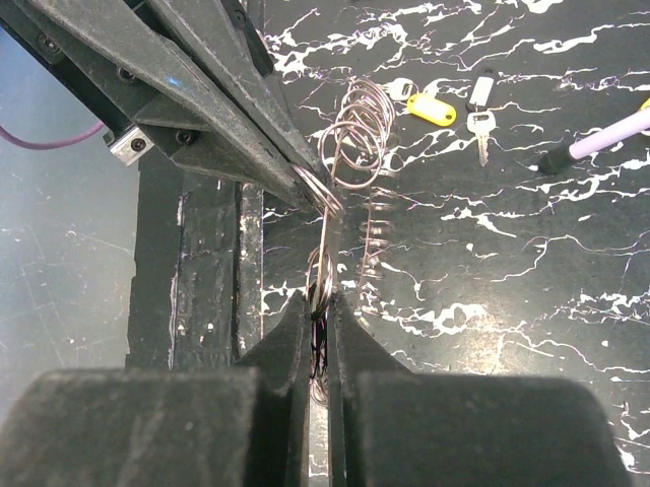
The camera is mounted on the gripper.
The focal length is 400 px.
Side of the gripper the yellow key seen at (x=423, y=106) is on (as seen in the image): right
Increasing the gripper's distance from the silver key seen at (x=481, y=122) requires a lateral move to the left.
